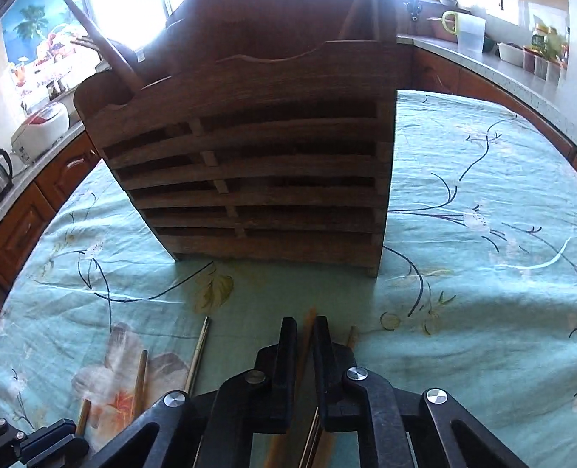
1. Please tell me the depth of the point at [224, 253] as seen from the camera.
14.4 centimeters, roughly.
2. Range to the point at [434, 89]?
About 65.8 centimeters from the camera.
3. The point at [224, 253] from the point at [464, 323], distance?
Straight line: 13.2 centimeters.
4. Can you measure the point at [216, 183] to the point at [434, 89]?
Just about 87.2 centimeters.
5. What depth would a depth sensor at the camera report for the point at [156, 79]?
Roughly 11.1 centimeters.
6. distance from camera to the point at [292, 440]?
Looks like 8.2 centimeters.
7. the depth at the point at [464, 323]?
About 9.9 centimeters from the camera.
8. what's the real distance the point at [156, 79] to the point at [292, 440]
18.7 centimeters
